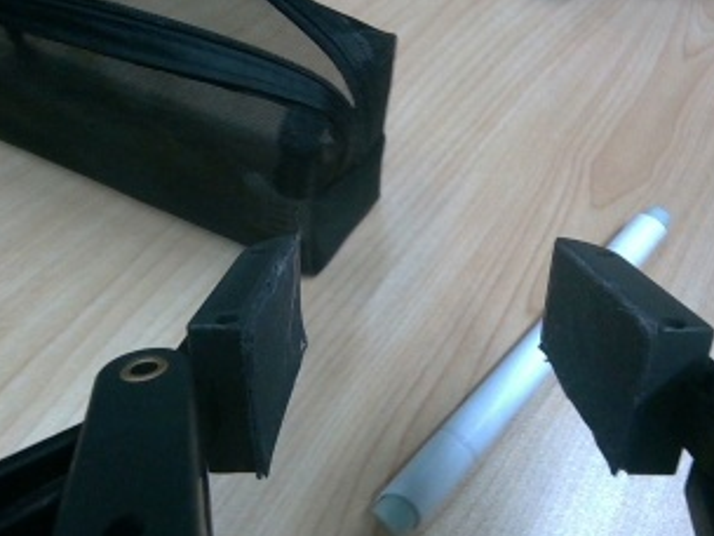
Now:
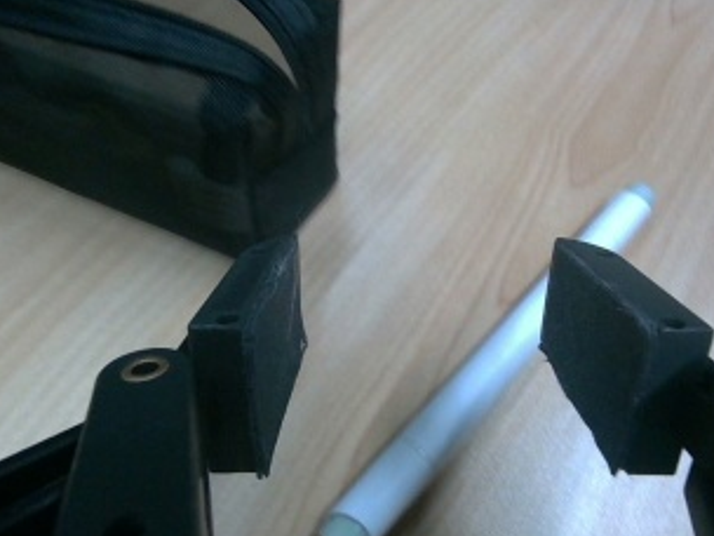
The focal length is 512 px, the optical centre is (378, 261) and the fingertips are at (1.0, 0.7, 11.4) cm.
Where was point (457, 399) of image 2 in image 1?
[492, 397]
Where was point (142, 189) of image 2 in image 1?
[210, 200]
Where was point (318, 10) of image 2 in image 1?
[375, 45]
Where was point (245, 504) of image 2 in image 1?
[301, 486]
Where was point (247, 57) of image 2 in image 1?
[320, 89]
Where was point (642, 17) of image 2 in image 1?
[657, 52]
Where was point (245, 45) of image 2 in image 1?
[318, 78]
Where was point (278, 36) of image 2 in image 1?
[342, 68]
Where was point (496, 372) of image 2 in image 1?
[527, 374]
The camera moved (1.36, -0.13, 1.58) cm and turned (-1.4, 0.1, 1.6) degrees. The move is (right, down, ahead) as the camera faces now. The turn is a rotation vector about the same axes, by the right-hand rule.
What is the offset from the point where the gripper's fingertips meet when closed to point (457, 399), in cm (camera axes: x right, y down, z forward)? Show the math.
Match in image 1: (492, 397)
Lens distortion: small
Corrected for the turn = (492, 397) rotated by (1.4, -0.1, -1.6) degrees = (494, 380)
Parallax in x = 494 − 457 = 37 px
Pixels from centre = 494 − 378 = 116 px
Depth = (focal length × move right − pixels from centre × move ahead) / parallax = (512 × 1.36 − 116 × 1.58) / 37 = (696.32 − 183.28) / 37 = 513.04 / 37 = 13.9 cm
Right of the camera = (x − centre x) × depth / focal length = (457 − 378) × 13.9 / 512 = 2.1 cm
Down from the camera = (y − centre y) × depth / focal length = (399 − 261) × 13.9 / 512 = 3.7 cm
From the fingertips = (right, down, depth) − fingertips = (2.1, 3.7, 13.9) − (1.0, 0.7, 11.4) = (1.1, 3.0, 2.5) cm
Would the fingertips close on that exact spot? no
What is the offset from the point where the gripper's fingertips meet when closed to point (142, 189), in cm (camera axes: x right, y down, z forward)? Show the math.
Match in image 1: (210, 200)
Lens distortion: small
Corrected for the turn = (210, 200) rotated by (1.4, -0.1, -1.6) degrees = (207, 192)
Parallax in x = 207 − 142 = 65 px
Pixels from centre = 207 − 378 = -171 px
Depth = (focal length × move right − pixels from centre × move ahead) / parallax = (512 × 1.36 − (-171) × 1.58) / 65 = (696.32 − (-270.18)) / 65 = 966.5 / 65 = 14.9 cm
Right of the camera = (x − centre x) × depth / focal length = (142 − 378) × 14.9 / 512 = -6.9 cm
Down from the camera = (y − centre y) × depth / focal length = (189 − 261) × 14.9 / 512 = -2.1 cm
From the fingertips = (right, down, depth) − fingertips = (-6.9, -2.1, 14.9) − (1.0, 0.7, 11.4) = (-7.9, -2.8, 3.5) cm
Would the fingertips close on that exact spot? no
